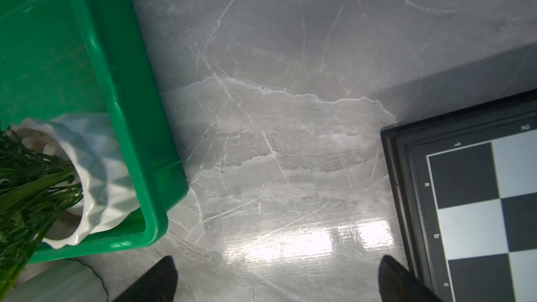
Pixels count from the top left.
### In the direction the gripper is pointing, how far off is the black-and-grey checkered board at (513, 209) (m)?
It's 0.039 m.

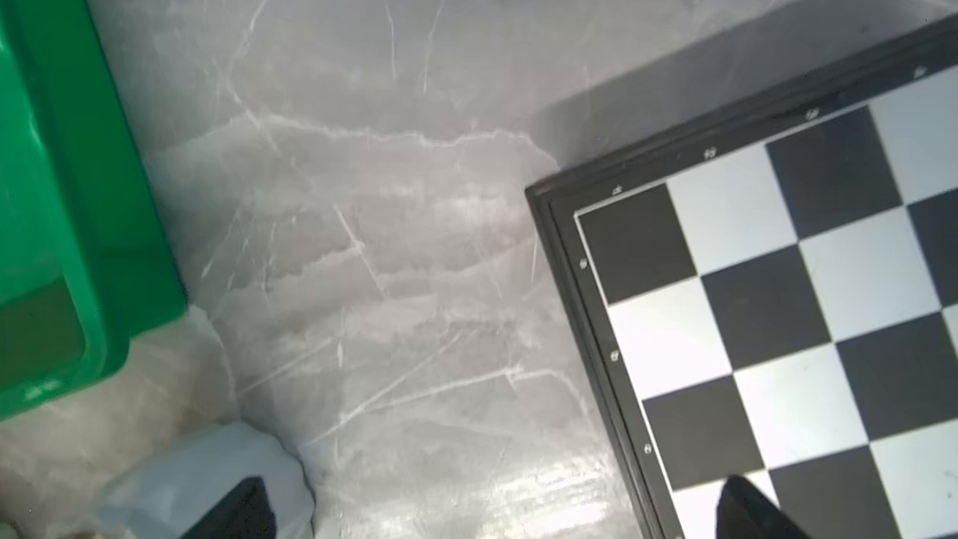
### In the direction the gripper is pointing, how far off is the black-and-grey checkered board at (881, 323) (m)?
It's 0.082 m.

